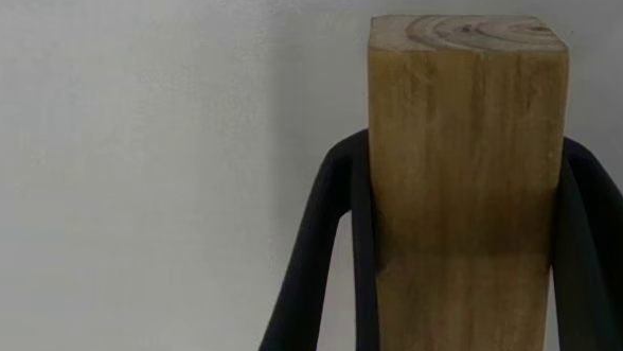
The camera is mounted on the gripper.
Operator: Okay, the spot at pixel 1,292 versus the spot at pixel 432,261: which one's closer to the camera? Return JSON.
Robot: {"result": "spot at pixel 432,261"}
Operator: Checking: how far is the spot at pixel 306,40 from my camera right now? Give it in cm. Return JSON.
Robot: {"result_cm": 13.1}
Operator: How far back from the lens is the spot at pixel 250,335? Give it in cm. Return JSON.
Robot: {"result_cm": 15.6}
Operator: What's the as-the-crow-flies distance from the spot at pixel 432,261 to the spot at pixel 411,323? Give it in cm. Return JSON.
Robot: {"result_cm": 1.3}
